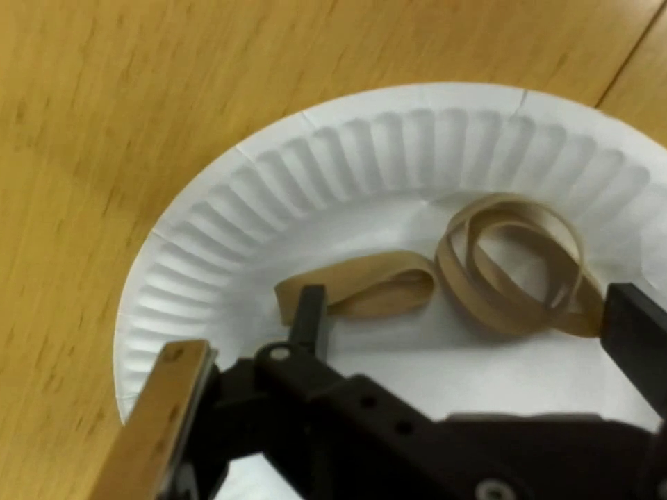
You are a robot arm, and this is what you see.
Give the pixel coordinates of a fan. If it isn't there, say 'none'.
none
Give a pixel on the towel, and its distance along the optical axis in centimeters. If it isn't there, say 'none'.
none
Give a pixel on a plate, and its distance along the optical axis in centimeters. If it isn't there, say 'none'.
384,148, 15 centimeters
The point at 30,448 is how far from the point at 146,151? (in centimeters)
15 centimeters
